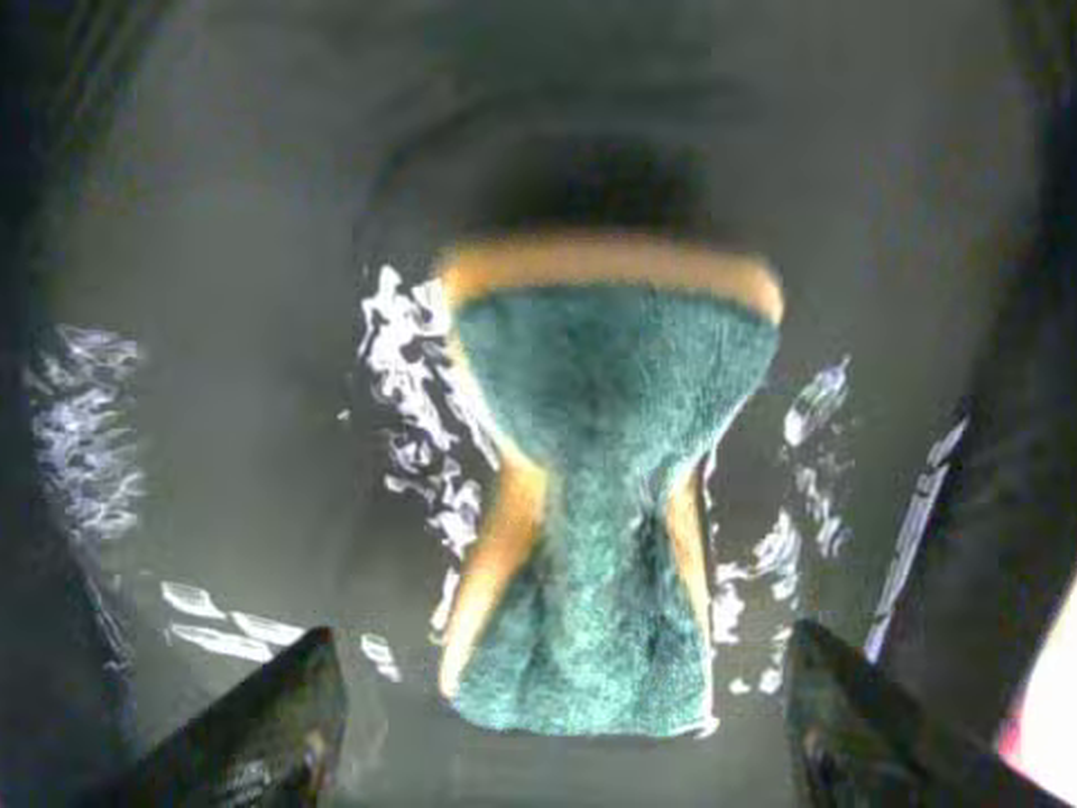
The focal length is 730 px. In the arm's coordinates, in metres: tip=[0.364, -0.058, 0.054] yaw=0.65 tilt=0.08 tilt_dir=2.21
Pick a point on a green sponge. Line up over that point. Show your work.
Green sponge: at (602, 517)
Going straight down, the gripper lands at: (564, 530)
Error right in the picture ≈ 0.007 m
Error up in the picture ≈ 0.002 m
Picture right, in the arm's axes = (cos(yaw), sin(yaw)) = (cos(0.65), sin(0.65)) = (0.796, 0.605)
Picture up, in the arm's axes = (-sin(yaw), cos(yaw)) = (-0.605, 0.796)
Move = error right · picture right + error up · picture up = 0.007 · (0.796, 0.605) + 0.002 · (-0.605, 0.796) = (0.004, 0.006) m
Target = tip + move = (0.364, -0.058) + (0.004, 0.006) = (0.368, -0.052) m
Distance to move = √(0.004² + 0.006²) = 0.007 m
Lined up before moving (within 0.02 m)? 0.007 < 0.02, so yes
